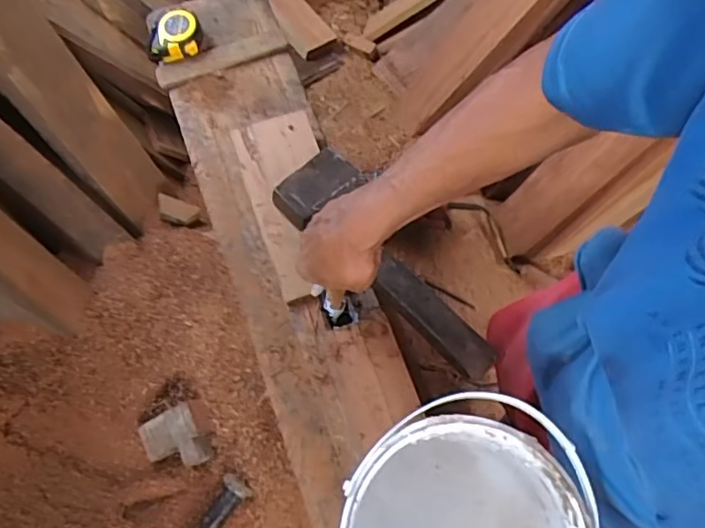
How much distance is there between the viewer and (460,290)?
135.0 cm

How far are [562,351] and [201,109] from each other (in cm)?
56.5

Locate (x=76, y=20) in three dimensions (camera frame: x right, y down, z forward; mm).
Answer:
(-510, -449, 1075)

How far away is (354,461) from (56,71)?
80.7 centimetres

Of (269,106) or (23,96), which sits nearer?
(269,106)

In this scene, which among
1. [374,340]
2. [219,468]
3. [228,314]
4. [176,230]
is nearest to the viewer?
[374,340]

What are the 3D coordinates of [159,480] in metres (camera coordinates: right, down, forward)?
(-0.291, 0.327, 0.862)

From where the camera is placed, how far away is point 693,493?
1.025ft

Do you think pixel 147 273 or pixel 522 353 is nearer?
pixel 522 353

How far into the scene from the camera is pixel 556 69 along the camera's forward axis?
377 millimetres

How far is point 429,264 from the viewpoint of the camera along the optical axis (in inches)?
54.43

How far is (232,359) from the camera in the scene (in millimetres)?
902

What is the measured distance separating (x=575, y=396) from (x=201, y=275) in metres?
0.70

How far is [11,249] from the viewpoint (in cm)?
76.0

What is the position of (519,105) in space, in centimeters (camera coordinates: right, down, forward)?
(11.8, -11.2, 42.1)

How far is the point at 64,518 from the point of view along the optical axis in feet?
2.58

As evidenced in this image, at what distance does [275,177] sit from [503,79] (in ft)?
1.19

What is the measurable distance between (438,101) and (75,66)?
0.74m

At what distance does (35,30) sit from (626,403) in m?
1.01

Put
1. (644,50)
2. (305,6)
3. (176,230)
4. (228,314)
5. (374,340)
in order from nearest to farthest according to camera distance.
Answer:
1. (644,50)
2. (374,340)
3. (228,314)
4. (176,230)
5. (305,6)

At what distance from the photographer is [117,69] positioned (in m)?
1.13

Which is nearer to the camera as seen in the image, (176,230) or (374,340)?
(374,340)

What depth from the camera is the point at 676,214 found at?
319mm
